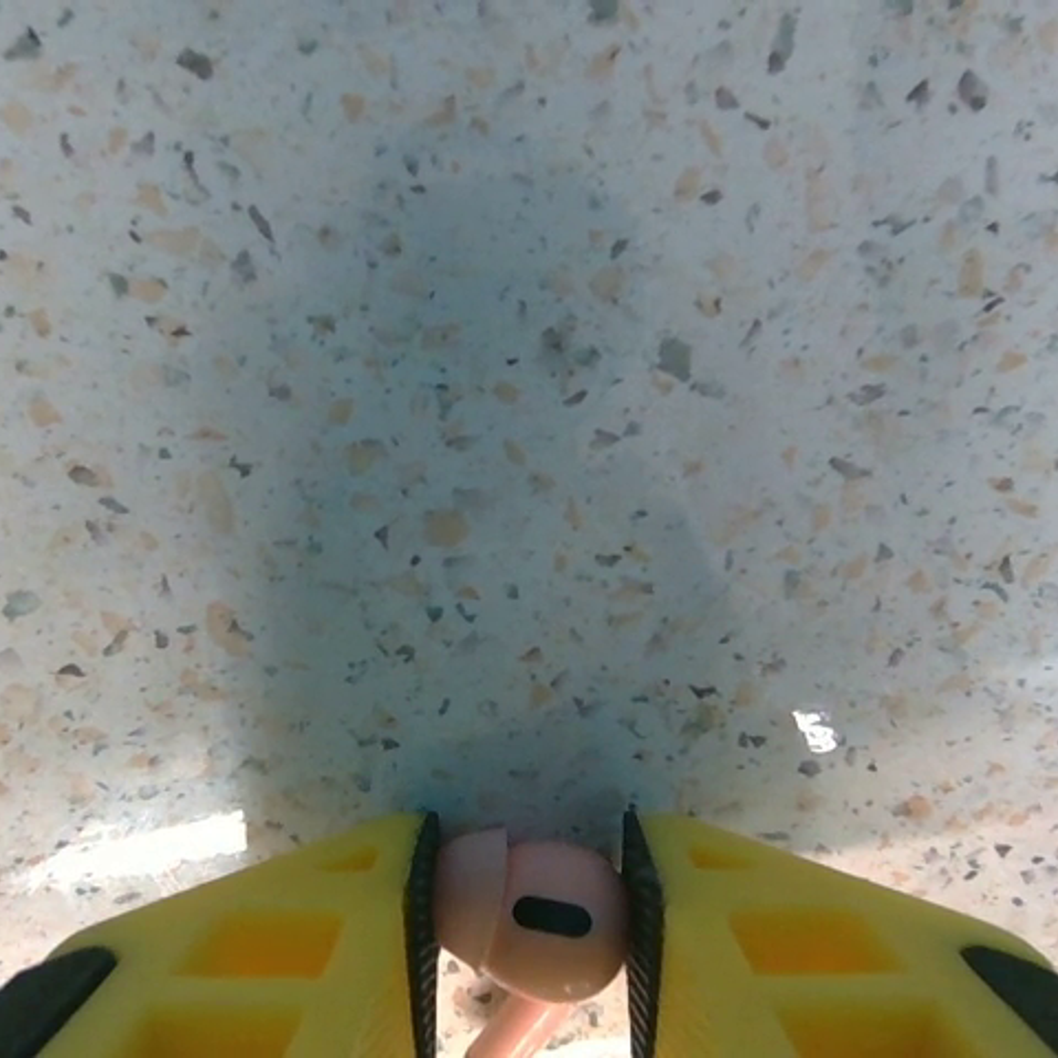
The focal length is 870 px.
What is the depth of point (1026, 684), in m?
0.093
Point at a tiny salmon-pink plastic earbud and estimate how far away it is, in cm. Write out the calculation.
Pixel: (532, 913)
Opposite edges: (441, 943), (627, 943)
Apparent size = 627 − 441 = 186 px
Physical size ≈ 1.8 cm
Distance = focal length × physical size ÷ apparent size = 870 × 1.8 ÷ 186 = 8.4 cm
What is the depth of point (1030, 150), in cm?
7.8
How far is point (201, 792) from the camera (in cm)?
9.1
